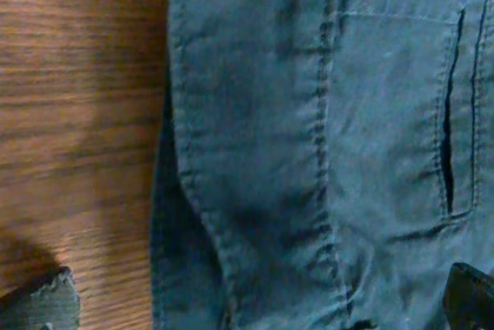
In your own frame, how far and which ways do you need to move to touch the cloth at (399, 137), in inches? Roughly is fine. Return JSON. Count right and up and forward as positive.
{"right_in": 2, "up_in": 1, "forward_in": 2}
